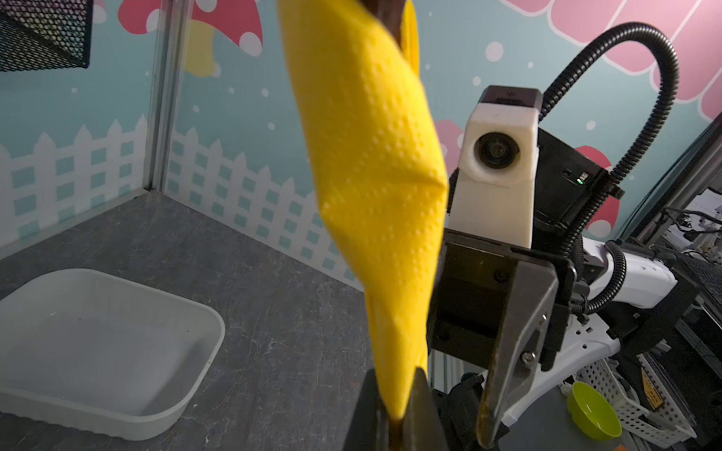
Operator: What distance separates point (x=49, y=178) from the camera? No need to be exact. Spell it out.
Robot: Sixty centimetres.
Operator: Calculate the distance from point (x=317, y=248) to point (x=674, y=226). No need to be exact. Spell it out.
Robot: Seventy-seven centimetres.
Operator: I need to know: is point (x=347, y=325) over 30 centimetres from the camera? (yes/no)
Robot: Yes.
